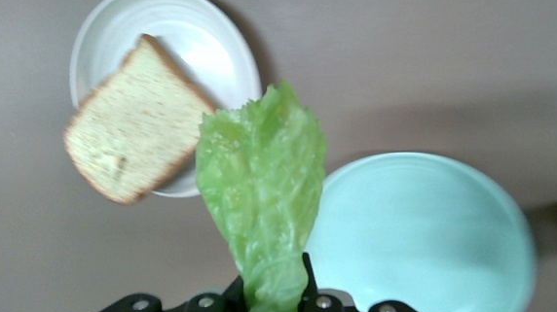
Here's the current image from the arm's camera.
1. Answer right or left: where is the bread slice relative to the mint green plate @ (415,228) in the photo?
Left
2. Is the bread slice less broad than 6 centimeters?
No
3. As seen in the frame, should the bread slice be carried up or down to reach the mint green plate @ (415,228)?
Down
